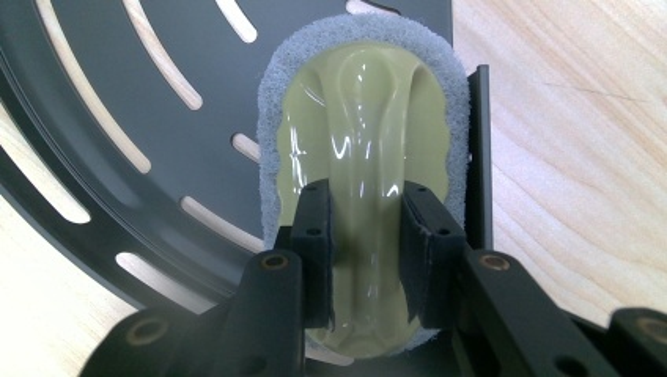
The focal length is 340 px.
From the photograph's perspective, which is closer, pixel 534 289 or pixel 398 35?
pixel 534 289

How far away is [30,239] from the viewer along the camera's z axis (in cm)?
17.6

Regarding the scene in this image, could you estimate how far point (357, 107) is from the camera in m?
0.092

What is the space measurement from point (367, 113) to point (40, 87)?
6.68 inches

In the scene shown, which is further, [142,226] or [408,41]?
[142,226]

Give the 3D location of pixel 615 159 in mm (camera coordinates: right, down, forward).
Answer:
(130, -13, 156)

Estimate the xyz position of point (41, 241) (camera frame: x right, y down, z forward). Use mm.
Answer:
(-151, 28, 176)

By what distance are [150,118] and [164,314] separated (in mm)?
132

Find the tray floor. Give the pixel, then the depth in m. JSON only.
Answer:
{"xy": [140, 102], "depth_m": 0.165}

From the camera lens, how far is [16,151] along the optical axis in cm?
17.2

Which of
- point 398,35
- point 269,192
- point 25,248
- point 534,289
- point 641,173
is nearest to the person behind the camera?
point 534,289

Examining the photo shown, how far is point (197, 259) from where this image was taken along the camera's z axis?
17.0 centimetres

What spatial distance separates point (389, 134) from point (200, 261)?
12.4cm

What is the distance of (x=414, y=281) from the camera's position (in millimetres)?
85

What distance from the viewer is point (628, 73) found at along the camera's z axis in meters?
0.151

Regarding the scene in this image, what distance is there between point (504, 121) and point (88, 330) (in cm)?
23.5

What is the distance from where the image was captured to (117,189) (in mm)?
168

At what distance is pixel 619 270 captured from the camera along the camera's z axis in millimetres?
162
